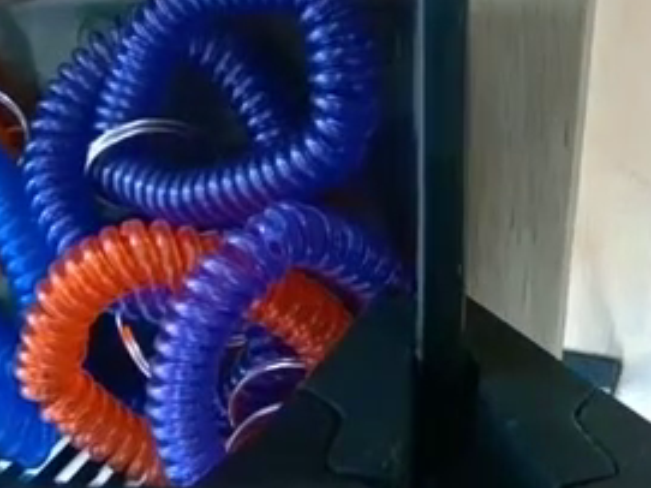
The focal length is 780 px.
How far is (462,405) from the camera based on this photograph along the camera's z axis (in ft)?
0.279

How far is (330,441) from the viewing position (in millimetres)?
66

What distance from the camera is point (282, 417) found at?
0.234 feet

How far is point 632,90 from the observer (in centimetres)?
24.6

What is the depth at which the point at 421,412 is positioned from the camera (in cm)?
8.7

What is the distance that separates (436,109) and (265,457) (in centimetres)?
3.7

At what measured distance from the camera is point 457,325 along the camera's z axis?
8.4 cm

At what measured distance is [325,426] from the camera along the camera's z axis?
2.73 inches

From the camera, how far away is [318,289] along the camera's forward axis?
121mm

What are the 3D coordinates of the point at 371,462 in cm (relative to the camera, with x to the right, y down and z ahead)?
(0.4, 1.7, 6.3)

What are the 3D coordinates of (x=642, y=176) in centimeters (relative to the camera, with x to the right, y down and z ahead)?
(10.4, -2.2, 25.1)

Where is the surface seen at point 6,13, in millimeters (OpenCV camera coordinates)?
(-72, -52, 176)

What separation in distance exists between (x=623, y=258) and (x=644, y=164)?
0.106ft

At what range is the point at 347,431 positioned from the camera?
0.224 ft
